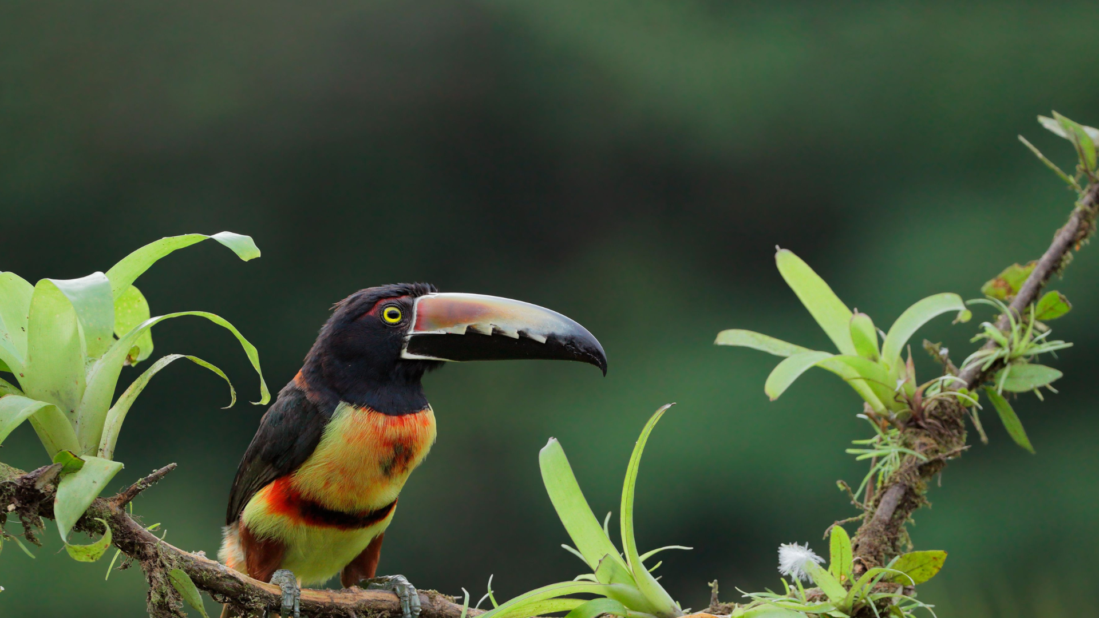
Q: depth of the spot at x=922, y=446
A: about 615 millimeters
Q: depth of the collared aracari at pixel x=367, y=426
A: about 648 millimeters
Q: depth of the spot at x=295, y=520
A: about 641 millimeters
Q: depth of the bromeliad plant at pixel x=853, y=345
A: about 652 millimeters
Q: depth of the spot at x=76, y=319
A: about 502 millimeters
